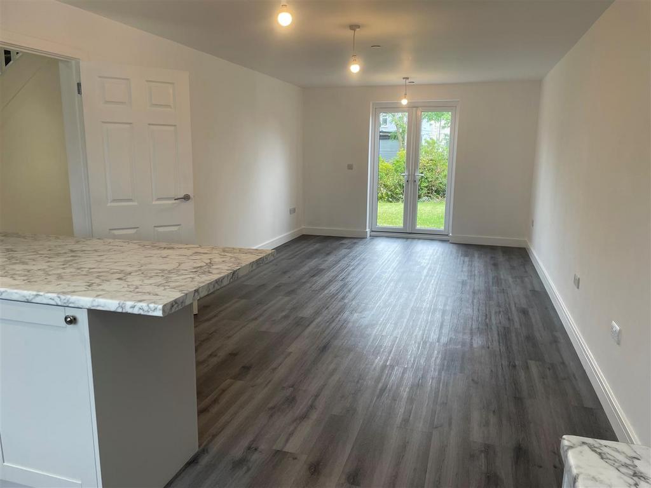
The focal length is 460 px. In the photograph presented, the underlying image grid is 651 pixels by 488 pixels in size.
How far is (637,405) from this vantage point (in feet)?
6.81

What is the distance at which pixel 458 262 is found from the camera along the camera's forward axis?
19.7 feet

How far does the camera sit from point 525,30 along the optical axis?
3730mm

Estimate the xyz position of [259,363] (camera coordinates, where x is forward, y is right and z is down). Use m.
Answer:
(3.07, -0.45, 0.81)

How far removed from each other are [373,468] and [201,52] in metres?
4.19

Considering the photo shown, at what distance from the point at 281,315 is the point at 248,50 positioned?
2659 millimetres

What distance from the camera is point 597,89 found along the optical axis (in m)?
3.28

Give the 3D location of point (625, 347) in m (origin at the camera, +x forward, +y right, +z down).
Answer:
(2.31, 1.52, 0.52)

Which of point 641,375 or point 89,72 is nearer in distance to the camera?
point 641,375

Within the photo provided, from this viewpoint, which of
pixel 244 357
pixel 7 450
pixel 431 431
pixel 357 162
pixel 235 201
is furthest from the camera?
pixel 357 162

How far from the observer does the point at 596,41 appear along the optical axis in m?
3.42

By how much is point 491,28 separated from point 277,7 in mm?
1720

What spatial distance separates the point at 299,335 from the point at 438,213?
4641mm

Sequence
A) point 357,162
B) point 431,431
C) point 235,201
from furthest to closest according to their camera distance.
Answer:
point 357,162 → point 235,201 → point 431,431

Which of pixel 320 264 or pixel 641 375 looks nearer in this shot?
pixel 641 375

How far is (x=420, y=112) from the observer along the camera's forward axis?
7270 mm

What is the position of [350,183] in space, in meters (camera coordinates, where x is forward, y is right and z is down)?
(7.58, 0.42, -1.00)

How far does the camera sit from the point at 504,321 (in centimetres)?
390

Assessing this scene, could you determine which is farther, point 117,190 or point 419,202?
point 419,202

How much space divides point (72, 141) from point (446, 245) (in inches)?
208

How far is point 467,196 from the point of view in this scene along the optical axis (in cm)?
708

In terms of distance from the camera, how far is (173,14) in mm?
3373

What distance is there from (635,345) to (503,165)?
5101 mm
